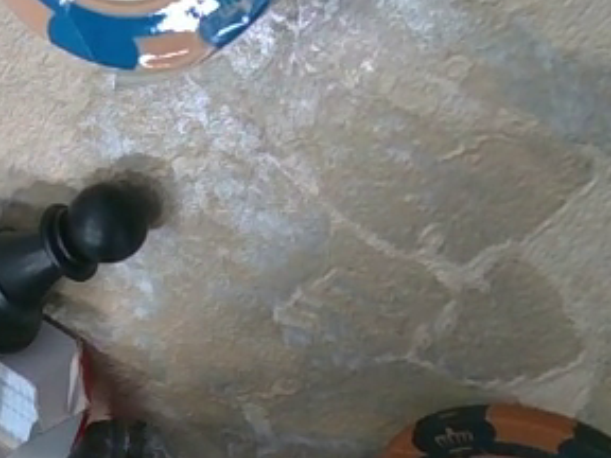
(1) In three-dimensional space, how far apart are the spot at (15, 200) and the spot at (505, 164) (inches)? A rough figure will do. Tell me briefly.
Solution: Somewhere around 3 inches.
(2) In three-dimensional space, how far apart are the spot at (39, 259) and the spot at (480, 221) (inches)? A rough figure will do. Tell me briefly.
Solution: Somewhere around 2 inches.
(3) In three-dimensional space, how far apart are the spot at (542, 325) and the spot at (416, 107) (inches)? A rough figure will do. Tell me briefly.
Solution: Somewhere around 1 inch.
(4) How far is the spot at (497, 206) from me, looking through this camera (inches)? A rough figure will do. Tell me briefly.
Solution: The depth is 4 inches.
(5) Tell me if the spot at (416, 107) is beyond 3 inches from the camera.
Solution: Yes.
